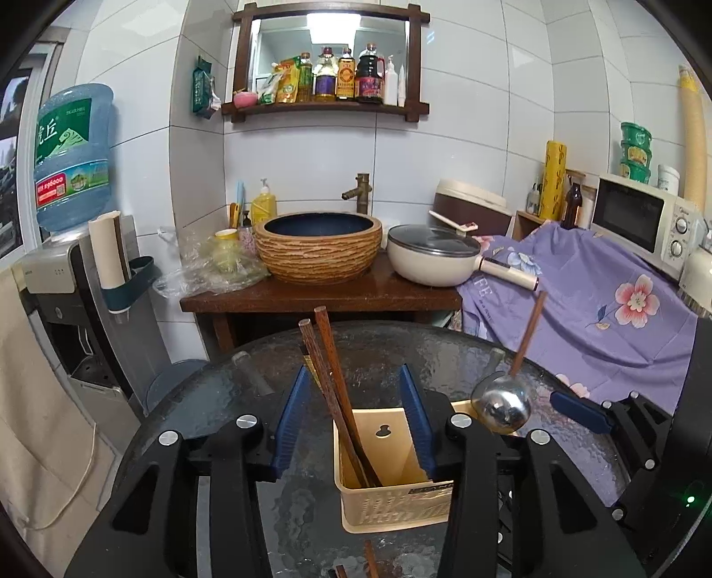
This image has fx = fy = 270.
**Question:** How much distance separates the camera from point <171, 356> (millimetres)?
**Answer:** approximately 819 millimetres

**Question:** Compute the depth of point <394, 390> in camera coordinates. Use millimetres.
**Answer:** approximately 428 millimetres

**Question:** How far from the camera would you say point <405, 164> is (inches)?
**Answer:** approximately 38.2 inches

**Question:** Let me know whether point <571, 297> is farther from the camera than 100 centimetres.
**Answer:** no

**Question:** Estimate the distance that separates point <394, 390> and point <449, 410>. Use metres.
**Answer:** approximately 0.355 metres

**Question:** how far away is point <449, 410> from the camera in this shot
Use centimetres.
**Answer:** approximately 9.1 centimetres

